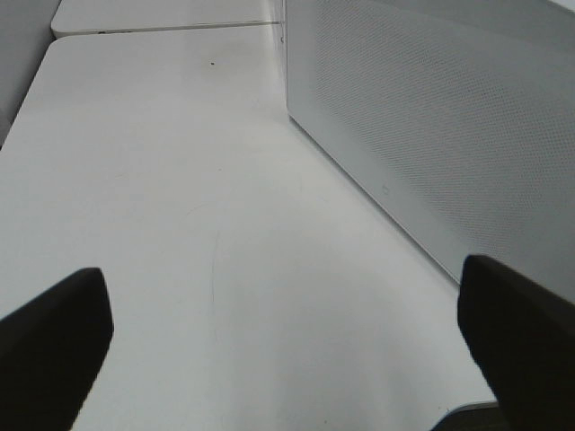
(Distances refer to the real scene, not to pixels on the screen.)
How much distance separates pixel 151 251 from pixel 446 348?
0.276 meters

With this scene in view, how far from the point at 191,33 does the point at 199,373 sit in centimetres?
52.4

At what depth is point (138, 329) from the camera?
376mm

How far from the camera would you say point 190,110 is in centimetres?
56.7

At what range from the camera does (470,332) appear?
11.7 centimetres

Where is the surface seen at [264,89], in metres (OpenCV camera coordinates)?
(-0.028, -0.143, 0.594)

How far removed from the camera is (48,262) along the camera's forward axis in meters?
0.421

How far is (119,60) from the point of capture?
0.644m

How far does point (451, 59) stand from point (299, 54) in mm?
202

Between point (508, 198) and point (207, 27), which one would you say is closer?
point (508, 198)

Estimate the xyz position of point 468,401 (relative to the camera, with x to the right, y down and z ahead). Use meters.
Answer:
(0.137, 0.154, 0.335)

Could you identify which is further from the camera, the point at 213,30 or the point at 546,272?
the point at 213,30

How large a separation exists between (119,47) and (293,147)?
341 mm

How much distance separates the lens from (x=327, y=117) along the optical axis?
0.470 metres

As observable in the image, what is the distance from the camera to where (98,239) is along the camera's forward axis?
1.435 ft

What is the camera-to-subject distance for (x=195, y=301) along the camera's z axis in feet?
1.285

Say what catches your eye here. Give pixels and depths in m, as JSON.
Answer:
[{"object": "table", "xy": [163, 180], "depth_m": 0.488}]
